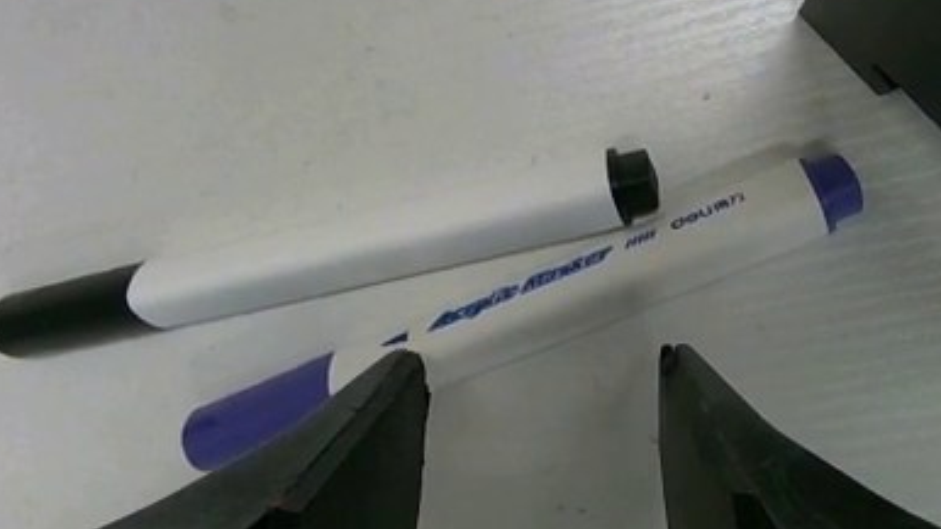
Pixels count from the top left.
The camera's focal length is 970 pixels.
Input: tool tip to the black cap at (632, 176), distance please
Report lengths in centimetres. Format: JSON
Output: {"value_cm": 3.3}
